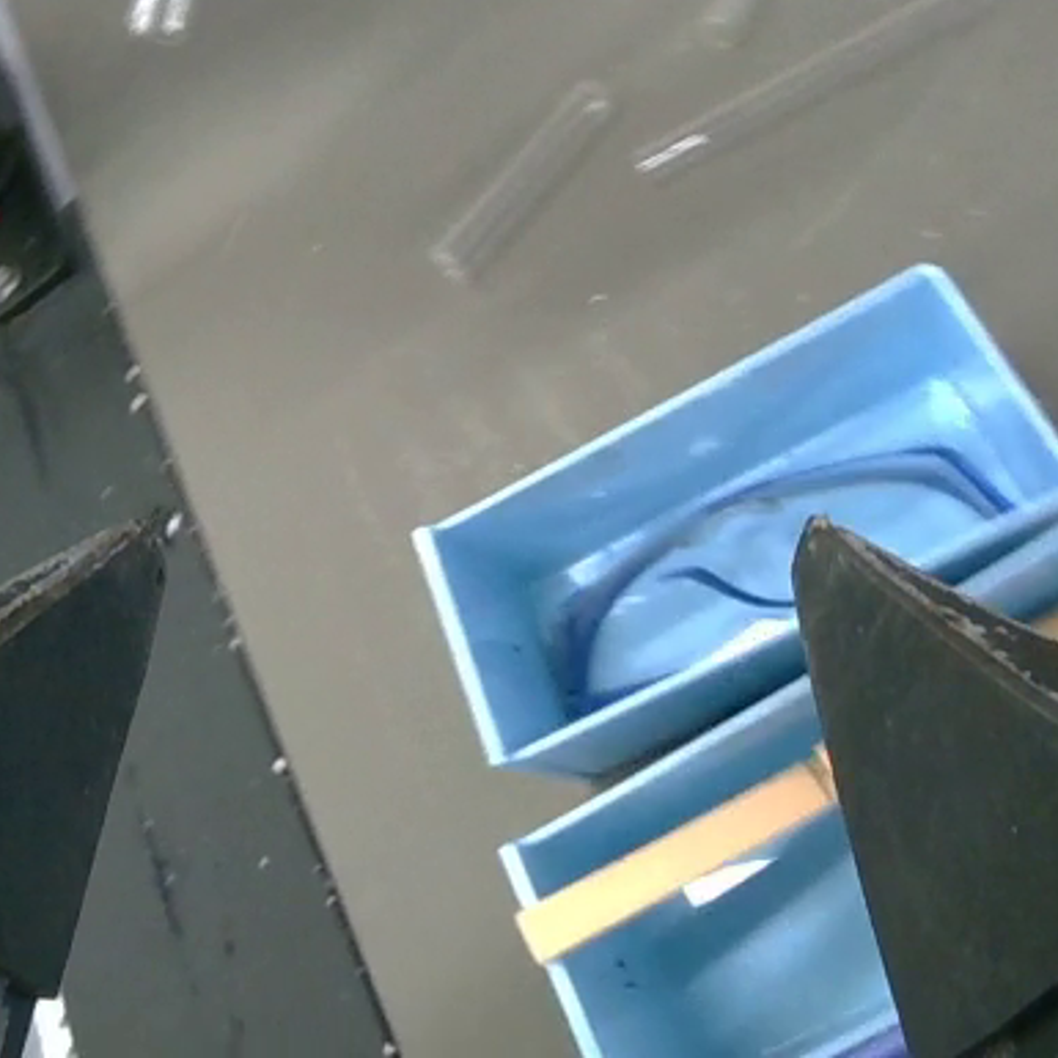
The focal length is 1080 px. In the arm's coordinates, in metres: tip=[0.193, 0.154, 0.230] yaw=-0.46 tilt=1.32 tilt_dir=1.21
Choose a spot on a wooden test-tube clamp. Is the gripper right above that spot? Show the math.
Wooden test-tube clamp: at (757, 817)
Going straight down, the gripper lands at: (727, 734)
Error right in the image ≈ 0.011 m
Error up in the image ≈ -0.025 m
Image right, in the arm's axes = (cos(yaw), sin(yaw)) = (cos(-0.46), sin(-0.46)) = (0.896, -0.444)
Image up, in the arm's axes = (-sin(yaw), cos(yaw)) = (0.444, 0.896)
Move = error right × image right + error up × image up = 0.011 × (0.896, -0.444) + (-0.025) × (0.444, 0.896) = (-0.001, -0.027) m
Target = tip + move = (0.193, 0.154) + (-0.001, -0.027) = (0.192, 0.127) m
Length of the move = √((-0.001)² + (-0.027)²) = 0.027 m
Lined up (within 0.02 m)? 0.027 ≥ 0.02, so no
